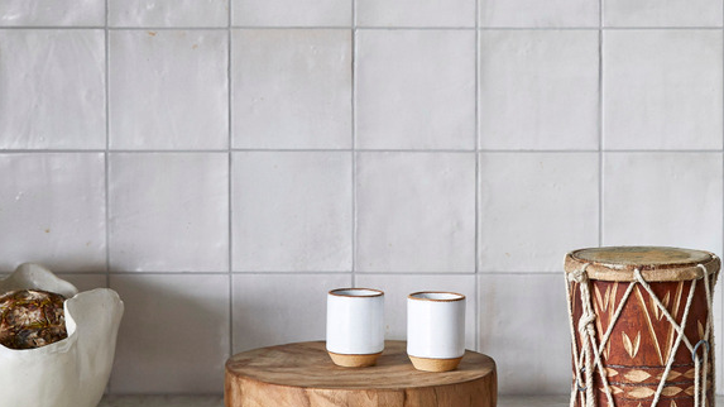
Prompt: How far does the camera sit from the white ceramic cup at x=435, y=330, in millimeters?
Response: About 1247 mm

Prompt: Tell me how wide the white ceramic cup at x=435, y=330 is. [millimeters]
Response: About 45 mm

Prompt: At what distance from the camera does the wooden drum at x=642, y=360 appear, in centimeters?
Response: About 120.8 cm

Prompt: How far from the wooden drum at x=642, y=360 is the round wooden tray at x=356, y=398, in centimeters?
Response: About 22.1 cm

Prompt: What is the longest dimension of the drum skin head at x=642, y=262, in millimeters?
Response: About 120 mm

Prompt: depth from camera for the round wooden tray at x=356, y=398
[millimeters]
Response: About 1188 mm

